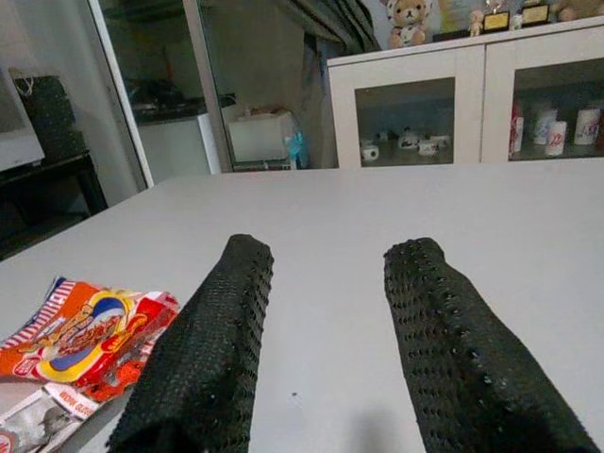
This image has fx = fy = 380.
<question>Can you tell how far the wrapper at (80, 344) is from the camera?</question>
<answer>28.6 cm</answer>
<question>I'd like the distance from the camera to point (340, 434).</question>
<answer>20.1 cm</answer>
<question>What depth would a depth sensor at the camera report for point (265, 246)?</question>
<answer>10.0 cm</answer>
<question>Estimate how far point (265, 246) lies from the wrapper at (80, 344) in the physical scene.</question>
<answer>25.8 cm</answer>
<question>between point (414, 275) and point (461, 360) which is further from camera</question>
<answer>point (414, 275)</answer>
